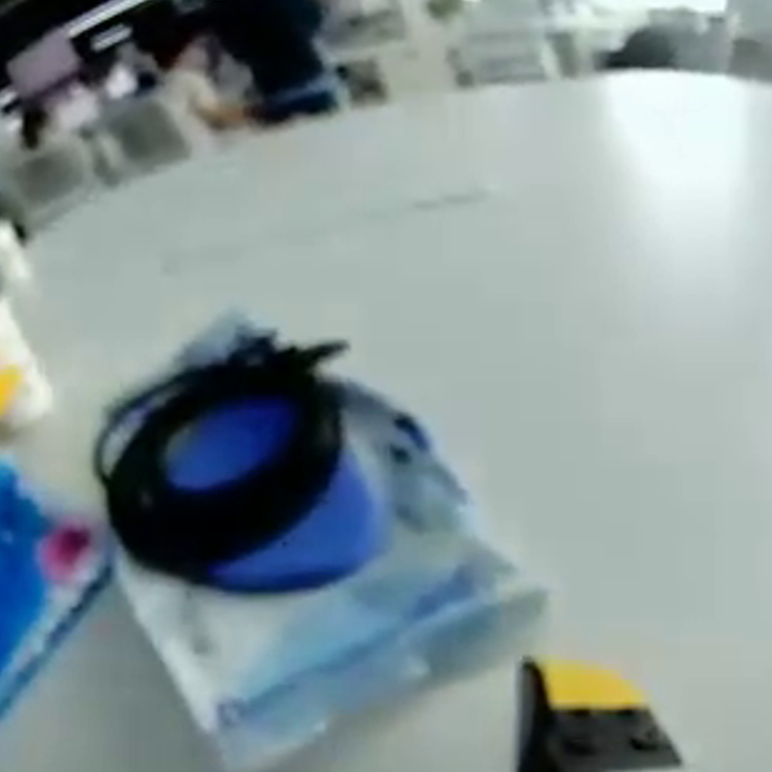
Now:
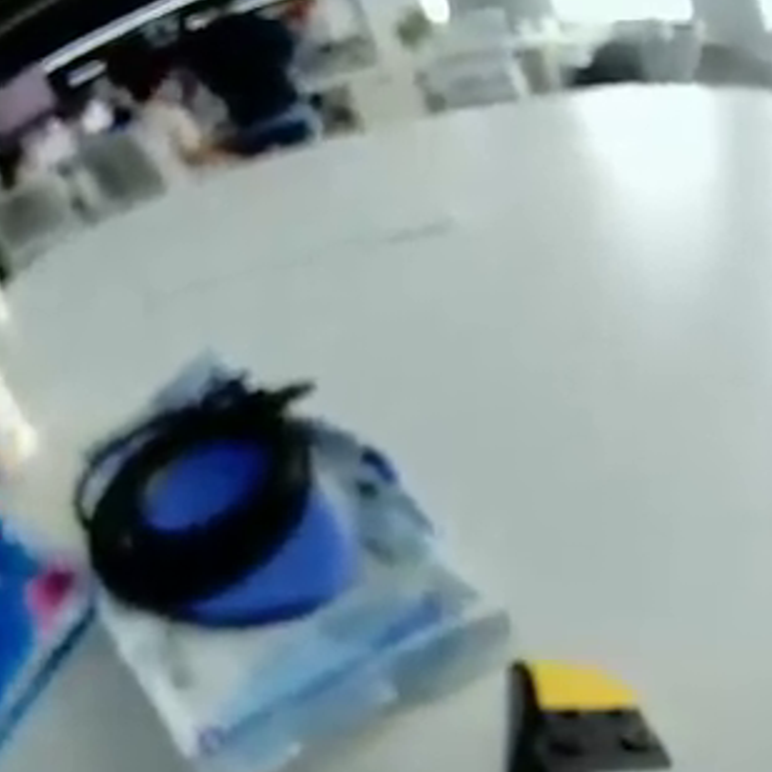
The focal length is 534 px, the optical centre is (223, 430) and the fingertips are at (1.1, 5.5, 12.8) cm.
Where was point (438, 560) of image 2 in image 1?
[472, 532]
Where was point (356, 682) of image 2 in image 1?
[385, 656]
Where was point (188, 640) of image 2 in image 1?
[209, 605]
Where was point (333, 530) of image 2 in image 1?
[363, 496]
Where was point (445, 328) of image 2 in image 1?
[479, 296]
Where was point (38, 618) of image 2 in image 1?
[51, 577]
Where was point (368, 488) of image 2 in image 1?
[401, 453]
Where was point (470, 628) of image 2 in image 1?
[504, 604]
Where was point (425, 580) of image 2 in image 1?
[459, 552]
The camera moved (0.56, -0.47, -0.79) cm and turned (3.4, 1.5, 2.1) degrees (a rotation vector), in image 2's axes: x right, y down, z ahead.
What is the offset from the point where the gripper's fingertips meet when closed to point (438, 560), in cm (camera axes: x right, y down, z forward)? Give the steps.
In image 1: (472, 532)
Lens distortion: too large to triangulate
Estimated depth ≈ 16.4 cm
Right of the camera ≈ 7.2 cm
Down from the camera ≈ 4.3 cm
Offset = (right, down, depth) - fingertips = (7.2, 4.3, 16.4) - (1.1, 5.5, 12.8) = (6.1, -1.2, 3.6) cm
Between the fingers? no
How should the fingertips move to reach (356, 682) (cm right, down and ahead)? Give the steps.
In image 1: (385, 656)
Lens distortion: too large to triangulate
Estimated depth ≈ 13.8 cm
Right of the camera ≈ 3.8 cm
Down from the camera ≈ 7.3 cm
Offset = (right, down, depth) - fingertips = (3.8, 7.3, 13.8) - (1.1, 5.5, 12.8) = (2.7, 1.8, 1.0) cm
Between the fingers? maybe
